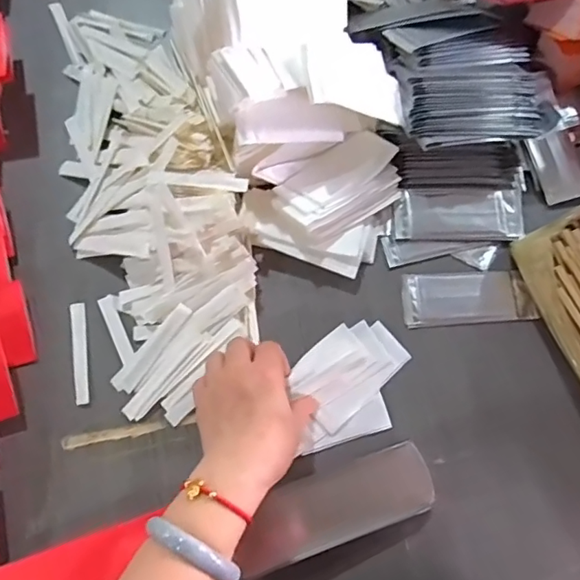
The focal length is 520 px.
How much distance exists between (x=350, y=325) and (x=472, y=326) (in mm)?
113

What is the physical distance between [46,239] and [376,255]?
31.8 cm

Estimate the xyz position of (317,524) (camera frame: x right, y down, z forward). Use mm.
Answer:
(40, 343, 762)

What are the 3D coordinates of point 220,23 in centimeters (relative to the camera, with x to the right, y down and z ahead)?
(-5.4, -20.6, 40.3)

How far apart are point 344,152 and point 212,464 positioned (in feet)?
0.986

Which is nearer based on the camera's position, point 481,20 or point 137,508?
point 137,508

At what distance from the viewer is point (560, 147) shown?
52.0cm

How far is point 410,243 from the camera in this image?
0.496 m

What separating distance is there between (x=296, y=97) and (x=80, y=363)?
30.0 centimetres

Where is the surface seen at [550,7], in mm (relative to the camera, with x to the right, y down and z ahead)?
(264, -286, 529)

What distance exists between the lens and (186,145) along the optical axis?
0.463 metres

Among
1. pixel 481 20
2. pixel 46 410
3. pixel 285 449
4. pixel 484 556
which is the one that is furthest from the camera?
pixel 481 20

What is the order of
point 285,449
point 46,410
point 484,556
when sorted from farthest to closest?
point 46,410
point 484,556
point 285,449

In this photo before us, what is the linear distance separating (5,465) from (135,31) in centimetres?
45.1

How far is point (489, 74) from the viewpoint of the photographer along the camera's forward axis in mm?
487

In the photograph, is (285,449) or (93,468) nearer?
(285,449)

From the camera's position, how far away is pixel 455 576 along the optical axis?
408 mm

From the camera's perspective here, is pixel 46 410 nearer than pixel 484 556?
No

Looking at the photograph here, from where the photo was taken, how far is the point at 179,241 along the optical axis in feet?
1.474

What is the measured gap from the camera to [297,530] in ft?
2.484

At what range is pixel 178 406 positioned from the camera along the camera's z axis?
0.452m

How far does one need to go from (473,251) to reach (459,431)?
0.554 feet

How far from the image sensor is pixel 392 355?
1.533 feet
